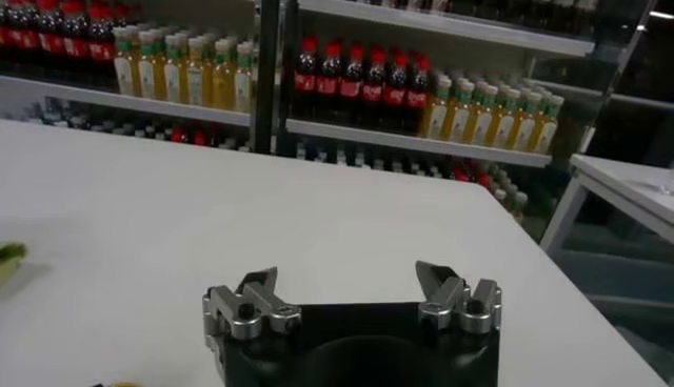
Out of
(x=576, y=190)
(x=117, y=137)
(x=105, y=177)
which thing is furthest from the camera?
(x=576, y=190)

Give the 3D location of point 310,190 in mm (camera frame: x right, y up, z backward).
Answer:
(-48, 11, -544)

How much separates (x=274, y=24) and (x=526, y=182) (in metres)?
1.016

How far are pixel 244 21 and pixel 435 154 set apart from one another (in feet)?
2.872

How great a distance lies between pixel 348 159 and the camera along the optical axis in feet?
4.238

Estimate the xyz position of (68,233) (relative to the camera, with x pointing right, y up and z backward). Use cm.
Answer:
(-29.4, -3.9, -37.4)

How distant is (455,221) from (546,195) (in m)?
0.818

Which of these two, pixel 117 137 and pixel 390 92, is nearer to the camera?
pixel 117 137

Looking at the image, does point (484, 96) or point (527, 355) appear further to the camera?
point (484, 96)

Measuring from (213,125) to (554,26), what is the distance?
116.1 cm

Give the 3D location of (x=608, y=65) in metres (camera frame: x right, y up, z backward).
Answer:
(0.753, 0.372, -0.974)

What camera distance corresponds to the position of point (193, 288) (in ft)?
1.095

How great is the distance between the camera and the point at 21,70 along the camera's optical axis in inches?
41.92

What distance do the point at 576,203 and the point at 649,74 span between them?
859mm

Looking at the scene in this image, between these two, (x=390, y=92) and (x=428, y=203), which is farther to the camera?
(x=390, y=92)

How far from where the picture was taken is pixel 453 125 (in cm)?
112.4

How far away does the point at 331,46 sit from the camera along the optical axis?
106.1 cm

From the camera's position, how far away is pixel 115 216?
0.413m

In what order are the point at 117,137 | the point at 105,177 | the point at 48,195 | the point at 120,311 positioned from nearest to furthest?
the point at 120,311
the point at 48,195
the point at 105,177
the point at 117,137

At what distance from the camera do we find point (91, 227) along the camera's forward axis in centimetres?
38.9

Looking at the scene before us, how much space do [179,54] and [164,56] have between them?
0.178 ft

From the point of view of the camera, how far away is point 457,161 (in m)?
1.332

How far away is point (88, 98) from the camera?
3.515 ft
